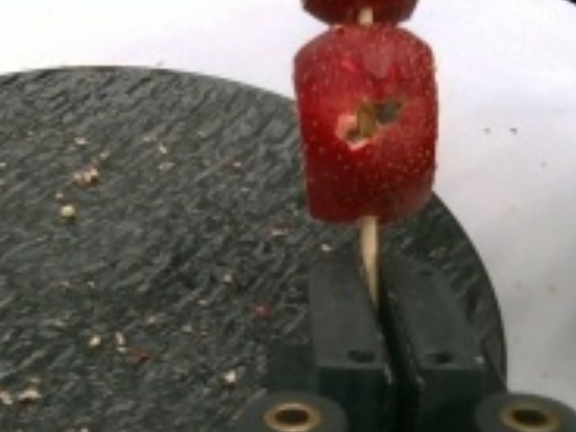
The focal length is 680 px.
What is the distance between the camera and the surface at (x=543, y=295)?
24.5 cm
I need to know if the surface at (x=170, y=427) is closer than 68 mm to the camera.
no
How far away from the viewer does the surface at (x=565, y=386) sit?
21.3 cm
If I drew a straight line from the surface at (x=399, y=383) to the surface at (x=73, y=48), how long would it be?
27.5 cm
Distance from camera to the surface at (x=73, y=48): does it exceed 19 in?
no
